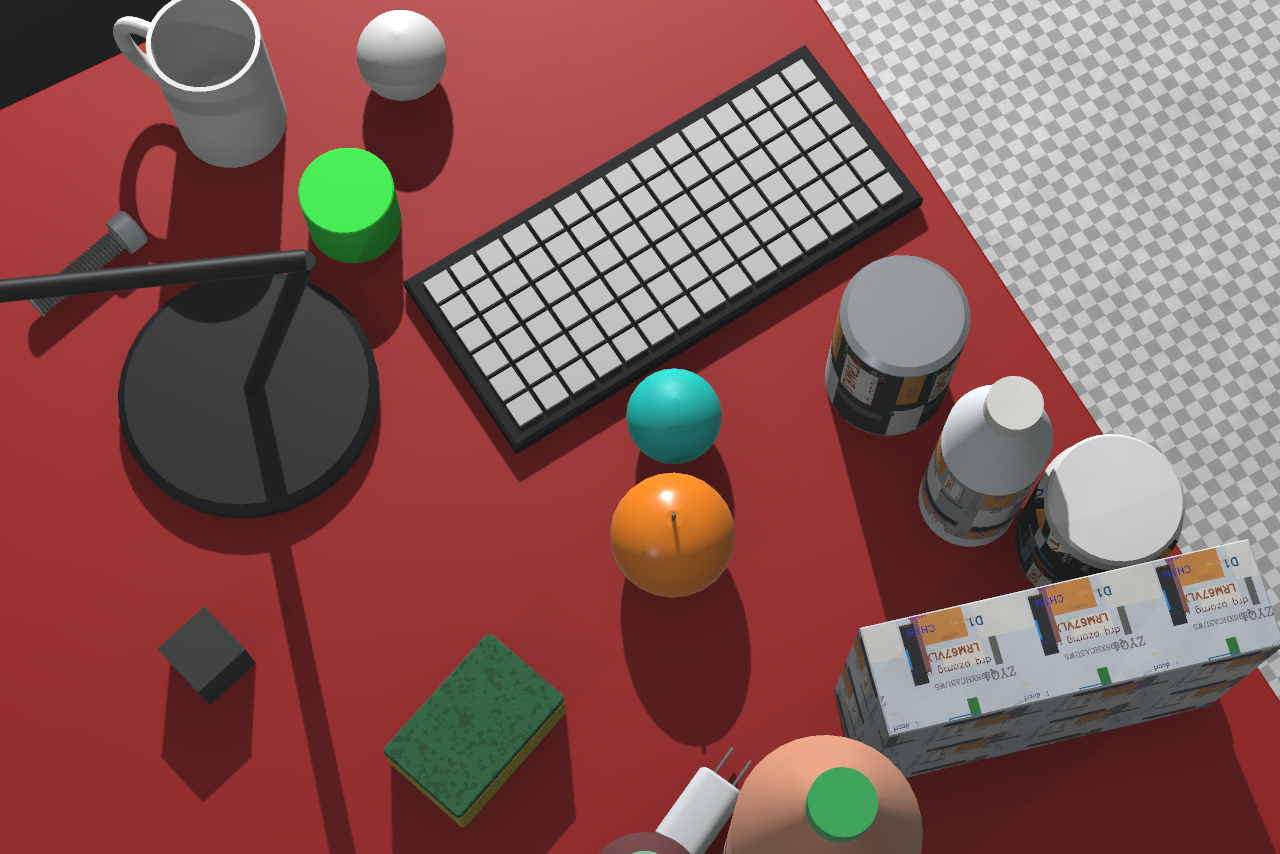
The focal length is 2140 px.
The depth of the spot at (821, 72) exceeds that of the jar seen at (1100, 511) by 0.6 feet.
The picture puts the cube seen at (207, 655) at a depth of 4.0 feet.
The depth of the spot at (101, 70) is 4.5 feet.
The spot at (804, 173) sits 4.4 feet from the camera.
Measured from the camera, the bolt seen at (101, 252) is 4.3 feet away.
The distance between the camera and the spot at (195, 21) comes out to 4.3 feet.
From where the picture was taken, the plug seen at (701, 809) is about 3.9 feet away.
